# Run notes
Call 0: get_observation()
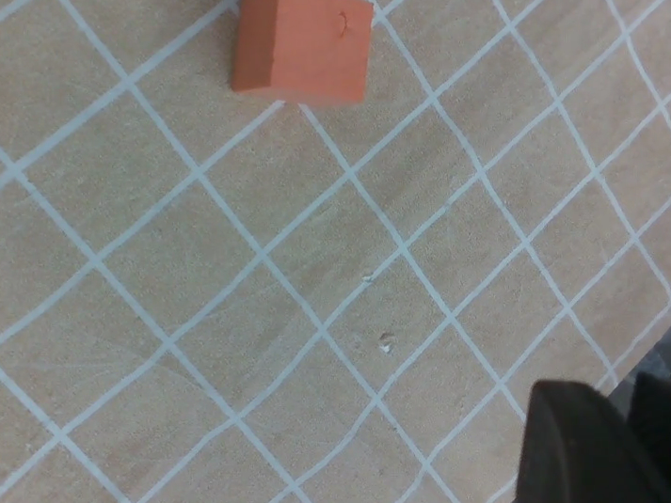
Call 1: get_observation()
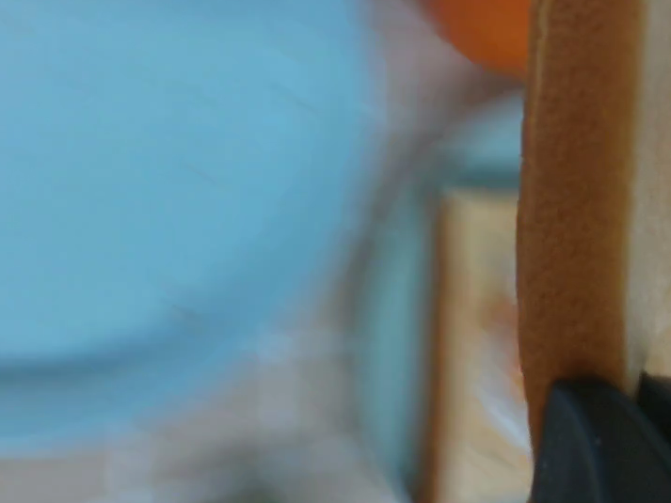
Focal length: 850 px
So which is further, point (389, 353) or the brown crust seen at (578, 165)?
point (389, 353)
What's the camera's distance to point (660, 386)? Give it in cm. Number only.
12
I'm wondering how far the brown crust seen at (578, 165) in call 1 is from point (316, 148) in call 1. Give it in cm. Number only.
17
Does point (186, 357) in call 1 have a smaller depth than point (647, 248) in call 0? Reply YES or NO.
YES
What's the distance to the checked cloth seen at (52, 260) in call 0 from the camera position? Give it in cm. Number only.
28
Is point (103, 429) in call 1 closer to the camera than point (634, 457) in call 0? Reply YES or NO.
NO
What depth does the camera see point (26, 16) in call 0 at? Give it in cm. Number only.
27
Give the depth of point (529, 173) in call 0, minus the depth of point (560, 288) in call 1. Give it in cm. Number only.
27
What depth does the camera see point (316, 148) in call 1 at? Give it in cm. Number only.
27
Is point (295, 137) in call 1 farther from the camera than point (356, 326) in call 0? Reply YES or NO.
NO
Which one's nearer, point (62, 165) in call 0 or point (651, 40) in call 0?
point (62, 165) in call 0
